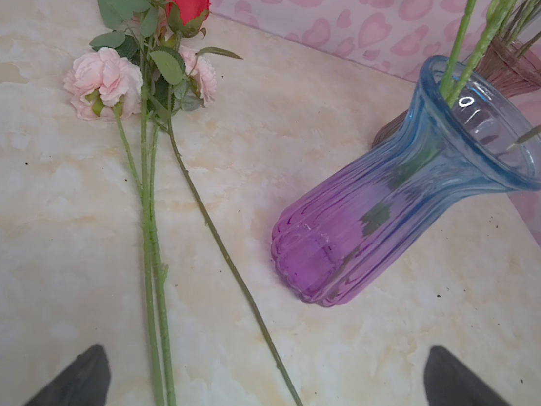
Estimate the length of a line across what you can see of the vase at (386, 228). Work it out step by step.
Actual size ≈ 21.7 cm
Edges: (317, 302), (508, 100)
Apparent size = √((508 − 317)² + (302 − 100)²) = 278 px
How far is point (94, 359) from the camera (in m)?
0.088
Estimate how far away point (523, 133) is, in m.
0.223
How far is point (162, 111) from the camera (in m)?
0.362
